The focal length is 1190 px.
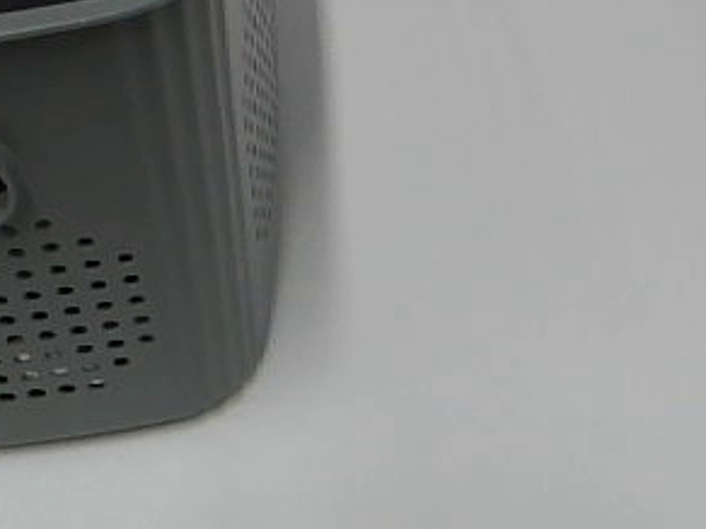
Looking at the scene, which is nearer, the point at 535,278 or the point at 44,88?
the point at 44,88

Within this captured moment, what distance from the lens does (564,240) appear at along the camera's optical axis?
19.64 inches

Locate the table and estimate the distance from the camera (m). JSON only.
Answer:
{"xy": [632, 213], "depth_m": 0.508}

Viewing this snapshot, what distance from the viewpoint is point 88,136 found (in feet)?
1.062

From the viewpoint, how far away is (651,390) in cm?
44.5

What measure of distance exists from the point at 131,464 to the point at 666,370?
20.2 centimetres

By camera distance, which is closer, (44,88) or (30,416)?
(44,88)

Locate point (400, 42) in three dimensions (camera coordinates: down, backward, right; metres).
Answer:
(-0.110, -0.595, 0.023)

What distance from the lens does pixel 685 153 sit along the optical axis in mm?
532

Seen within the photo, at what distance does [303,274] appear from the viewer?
0.492 m

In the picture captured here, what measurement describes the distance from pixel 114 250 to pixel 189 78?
2.53 inches

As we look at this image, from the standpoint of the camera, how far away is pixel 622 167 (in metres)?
0.527

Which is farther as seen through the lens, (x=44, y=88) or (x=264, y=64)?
(x=264, y=64)

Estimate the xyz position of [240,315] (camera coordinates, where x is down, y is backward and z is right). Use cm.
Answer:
(1.8, -41.6, -3.9)

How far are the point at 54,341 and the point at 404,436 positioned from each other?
0.132 meters

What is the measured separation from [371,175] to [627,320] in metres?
0.132

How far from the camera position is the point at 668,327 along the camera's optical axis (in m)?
0.465

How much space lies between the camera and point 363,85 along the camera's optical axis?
22.54 inches
